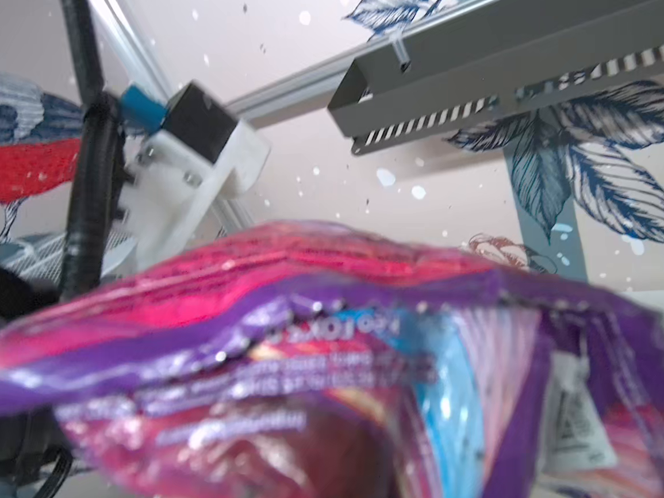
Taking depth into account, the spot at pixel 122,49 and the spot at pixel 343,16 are 0.397 m apart.
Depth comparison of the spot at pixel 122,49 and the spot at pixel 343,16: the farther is the spot at pixel 122,49.
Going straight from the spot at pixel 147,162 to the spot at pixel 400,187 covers 0.504 m.
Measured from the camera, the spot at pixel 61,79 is 0.672 m away.
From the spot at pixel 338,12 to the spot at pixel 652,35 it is 0.405 m.
